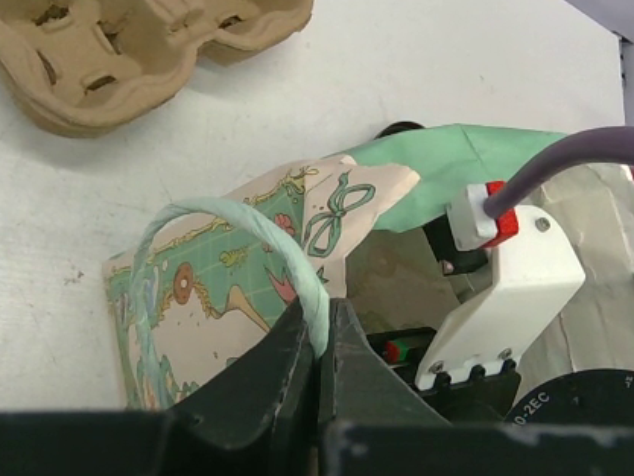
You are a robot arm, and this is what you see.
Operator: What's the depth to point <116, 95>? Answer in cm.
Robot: Around 32.7 centimeters.
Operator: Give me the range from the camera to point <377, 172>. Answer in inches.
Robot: Around 6.5 inches.
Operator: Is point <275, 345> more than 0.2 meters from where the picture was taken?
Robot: Nope.
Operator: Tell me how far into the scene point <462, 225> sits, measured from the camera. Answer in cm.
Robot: Around 19.5 centimeters.
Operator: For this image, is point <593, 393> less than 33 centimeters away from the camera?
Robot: Yep.
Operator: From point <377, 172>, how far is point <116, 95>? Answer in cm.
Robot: Around 21.3 centimeters.
